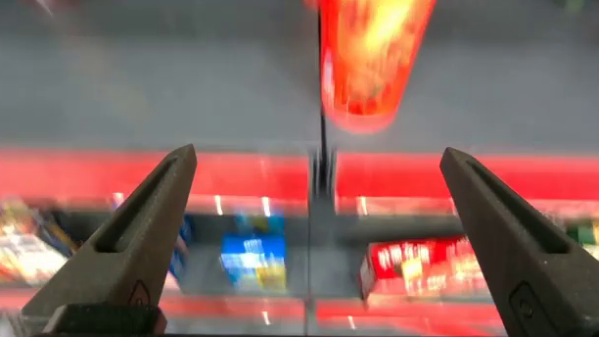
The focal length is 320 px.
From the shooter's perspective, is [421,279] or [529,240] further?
[421,279]

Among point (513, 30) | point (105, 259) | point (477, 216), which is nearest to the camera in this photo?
point (105, 259)

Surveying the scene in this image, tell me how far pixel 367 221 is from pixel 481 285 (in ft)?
0.730

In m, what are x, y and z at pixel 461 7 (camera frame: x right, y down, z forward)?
(0.180, -0.179, 0.348)

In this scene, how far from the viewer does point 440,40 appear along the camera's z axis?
0.314 m

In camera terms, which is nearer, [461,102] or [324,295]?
[461,102]

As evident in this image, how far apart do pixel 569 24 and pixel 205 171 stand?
0.393 m

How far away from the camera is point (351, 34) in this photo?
19.7 centimetres

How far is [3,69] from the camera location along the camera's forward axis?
1.003ft

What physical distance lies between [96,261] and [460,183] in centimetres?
10.9

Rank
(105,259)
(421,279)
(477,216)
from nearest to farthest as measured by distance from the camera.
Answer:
(105,259), (477,216), (421,279)

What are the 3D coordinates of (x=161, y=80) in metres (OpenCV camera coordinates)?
(-0.125, -0.080, 0.288)

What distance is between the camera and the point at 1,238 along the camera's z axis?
47.3cm

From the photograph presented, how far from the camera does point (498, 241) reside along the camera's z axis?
0.283 ft

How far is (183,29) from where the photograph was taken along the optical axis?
34.0cm

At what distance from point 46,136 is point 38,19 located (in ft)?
0.700

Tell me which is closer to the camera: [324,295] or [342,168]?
[342,168]

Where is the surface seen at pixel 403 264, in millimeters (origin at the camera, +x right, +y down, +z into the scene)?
(162, 147, 493)

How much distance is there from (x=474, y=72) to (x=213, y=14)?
281 millimetres

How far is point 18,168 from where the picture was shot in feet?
0.790

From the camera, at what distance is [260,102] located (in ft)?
0.880

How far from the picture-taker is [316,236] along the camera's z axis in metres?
0.637
